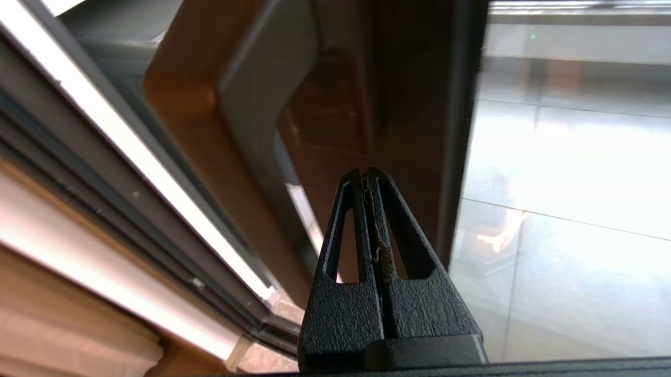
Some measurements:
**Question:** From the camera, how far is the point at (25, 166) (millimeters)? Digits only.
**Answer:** 475

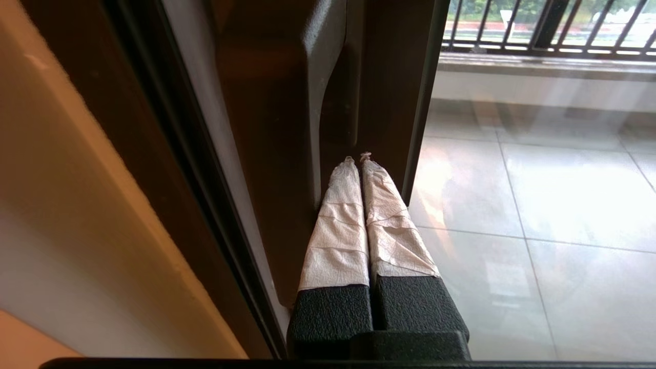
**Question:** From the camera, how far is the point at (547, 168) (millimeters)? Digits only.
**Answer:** 1414

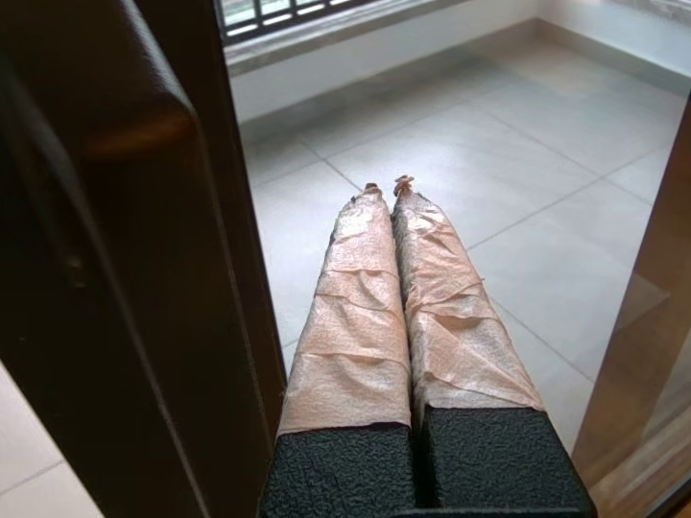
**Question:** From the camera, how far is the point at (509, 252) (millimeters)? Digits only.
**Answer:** 1549

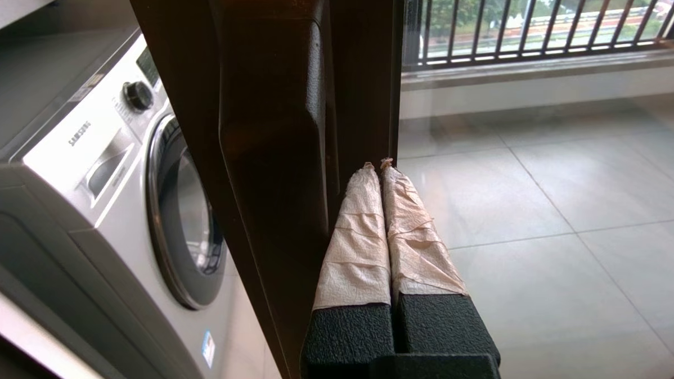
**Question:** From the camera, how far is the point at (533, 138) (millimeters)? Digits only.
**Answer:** 1686

